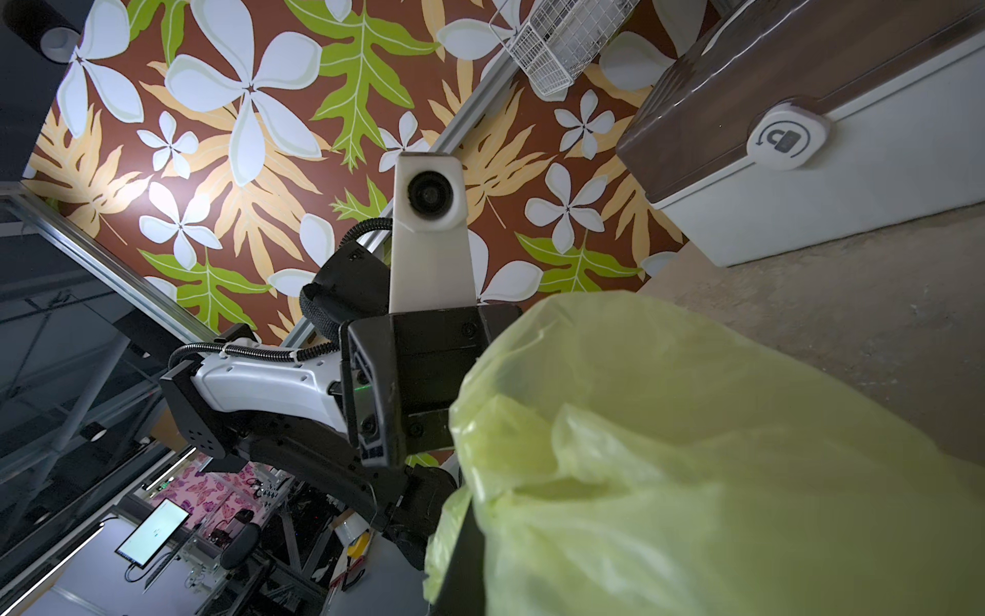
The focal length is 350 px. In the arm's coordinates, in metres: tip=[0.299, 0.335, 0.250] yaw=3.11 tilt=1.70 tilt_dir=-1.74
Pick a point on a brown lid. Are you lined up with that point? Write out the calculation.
Brown lid: at (808, 52)
Spot straight below the gripper: below the picture
Gap right in the picture ≈ 0.296 m
Gap up in the picture ≈ 0.225 m
Picture right, in the arm's axes = (cos(yaw), sin(yaw)) = (cos(3.11), sin(3.11)) = (-1.000, 0.032)
Picture up, in the arm's axes = (-sin(yaw), cos(yaw)) = (-0.032, -1.000)
Move = gap right × picture right + gap up × picture up = 0.296 × (-1.000, 0.032) + 0.225 × (-0.032, -1.000) = (-0.303, -0.216) m
New position = tip + move = (0.299, 0.335) + (-0.303, -0.216) = (-0.004, 0.119) m
Distance to move = √((-0.303)² + (-0.216)²) = 0.372 m
Lined up (within 0.02 m)? 0.372 ≥ 0.02, so no
